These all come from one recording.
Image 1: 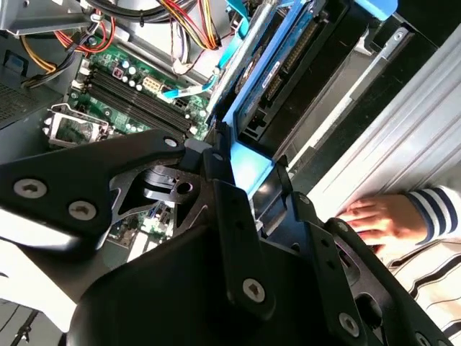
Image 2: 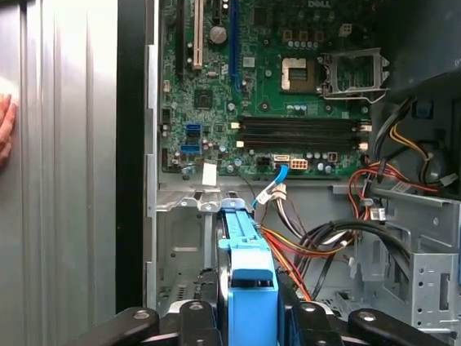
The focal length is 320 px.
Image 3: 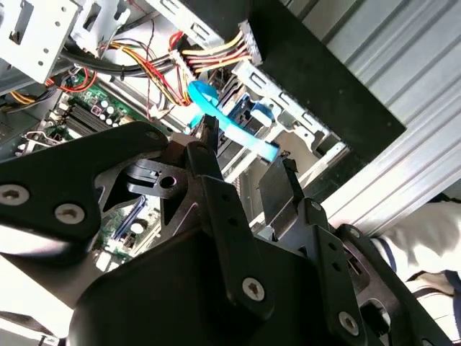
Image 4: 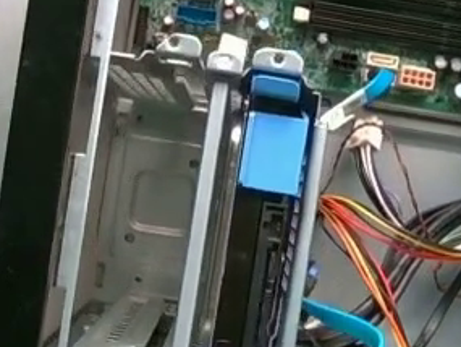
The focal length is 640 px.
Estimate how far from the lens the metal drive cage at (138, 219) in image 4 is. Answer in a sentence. It's 14.9 inches away.
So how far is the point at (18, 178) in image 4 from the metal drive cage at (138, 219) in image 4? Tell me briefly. Best guess: 6.9 inches.
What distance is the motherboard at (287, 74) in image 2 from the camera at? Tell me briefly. 14.7 inches.
